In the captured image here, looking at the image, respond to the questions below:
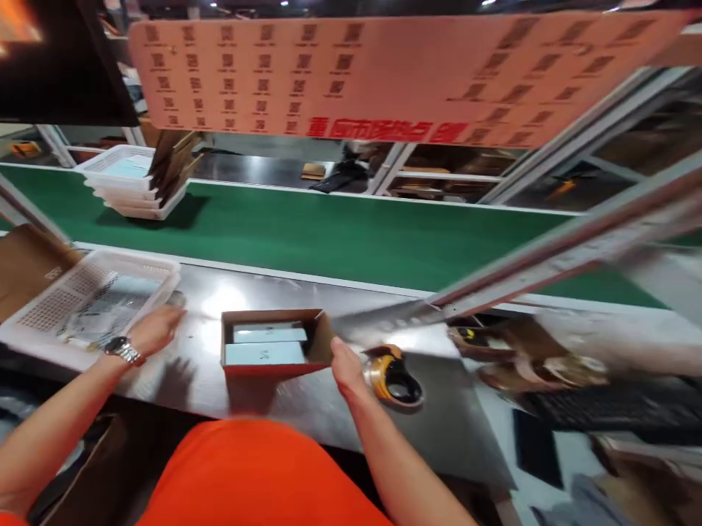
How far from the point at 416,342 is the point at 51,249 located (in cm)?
121.3

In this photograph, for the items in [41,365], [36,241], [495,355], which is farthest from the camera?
[495,355]

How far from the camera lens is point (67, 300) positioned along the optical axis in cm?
39.7

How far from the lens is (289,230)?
50.84 inches

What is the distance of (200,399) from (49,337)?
18.57 inches

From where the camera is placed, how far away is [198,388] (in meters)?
0.522

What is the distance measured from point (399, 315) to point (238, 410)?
2.236 feet

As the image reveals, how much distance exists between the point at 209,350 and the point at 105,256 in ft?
1.739

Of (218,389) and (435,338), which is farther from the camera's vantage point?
(435,338)

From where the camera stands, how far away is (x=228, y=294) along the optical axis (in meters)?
0.806

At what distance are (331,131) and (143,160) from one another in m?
1.019

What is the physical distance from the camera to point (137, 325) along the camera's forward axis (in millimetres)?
289

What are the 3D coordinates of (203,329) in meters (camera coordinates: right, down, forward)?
(-0.418, 0.277, 0.602)

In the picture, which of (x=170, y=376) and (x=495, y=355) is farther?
(x=495, y=355)

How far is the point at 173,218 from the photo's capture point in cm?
97.4

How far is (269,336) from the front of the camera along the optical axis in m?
0.552

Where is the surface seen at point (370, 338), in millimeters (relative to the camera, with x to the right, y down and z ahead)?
(48, 327, 874)

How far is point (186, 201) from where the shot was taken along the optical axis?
1008mm

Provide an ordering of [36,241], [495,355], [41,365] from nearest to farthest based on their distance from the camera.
[36,241] → [41,365] → [495,355]

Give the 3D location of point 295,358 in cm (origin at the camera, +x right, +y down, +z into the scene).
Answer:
(-11.9, 29.3, 54.2)

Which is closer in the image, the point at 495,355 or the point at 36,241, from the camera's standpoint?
the point at 36,241

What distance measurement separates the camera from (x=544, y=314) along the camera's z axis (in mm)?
1028

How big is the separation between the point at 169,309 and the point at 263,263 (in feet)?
2.709
